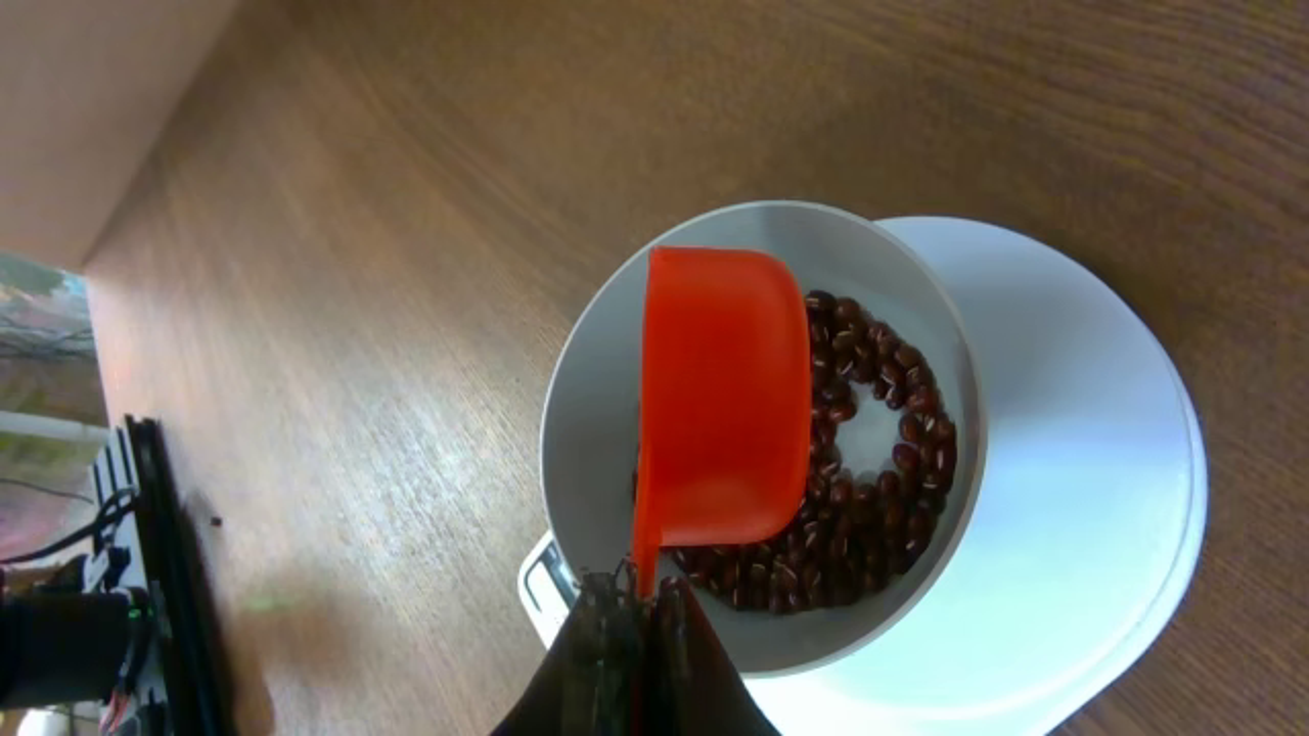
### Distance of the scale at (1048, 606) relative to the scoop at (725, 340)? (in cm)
11.6cm.

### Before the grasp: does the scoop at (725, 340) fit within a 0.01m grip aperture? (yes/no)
No.

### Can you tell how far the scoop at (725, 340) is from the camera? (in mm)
108mm.

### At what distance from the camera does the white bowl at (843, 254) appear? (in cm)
18.6cm.

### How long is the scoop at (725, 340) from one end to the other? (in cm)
5.0cm.

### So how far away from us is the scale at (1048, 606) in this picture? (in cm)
15.9cm.

